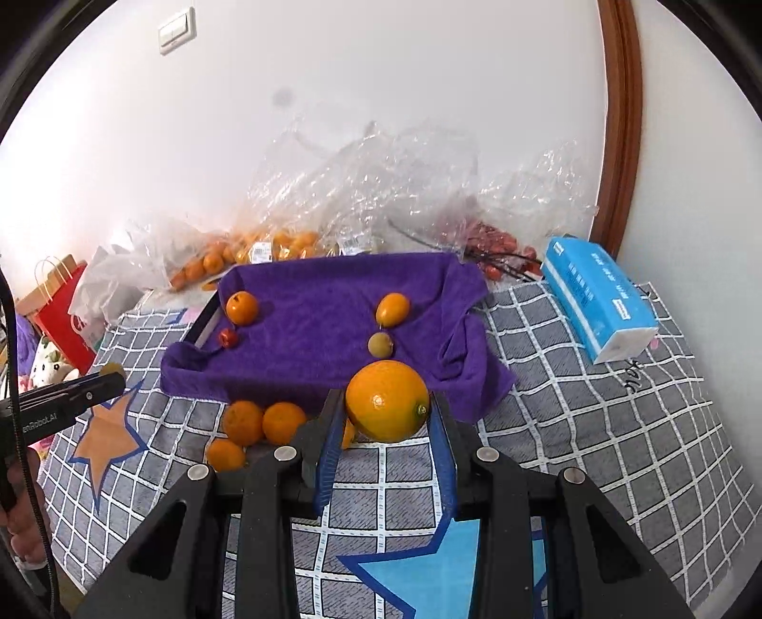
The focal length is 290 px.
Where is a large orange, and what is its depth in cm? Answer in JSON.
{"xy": [387, 396], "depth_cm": 10.2}
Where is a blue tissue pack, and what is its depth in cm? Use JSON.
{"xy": [615, 325], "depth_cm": 21.4}
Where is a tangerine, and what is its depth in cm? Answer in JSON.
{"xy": [242, 417], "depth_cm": 22.1}
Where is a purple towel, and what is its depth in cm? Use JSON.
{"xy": [305, 344], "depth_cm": 31.2}
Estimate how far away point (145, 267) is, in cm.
33.7
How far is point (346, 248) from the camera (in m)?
0.406
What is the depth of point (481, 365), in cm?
23.3
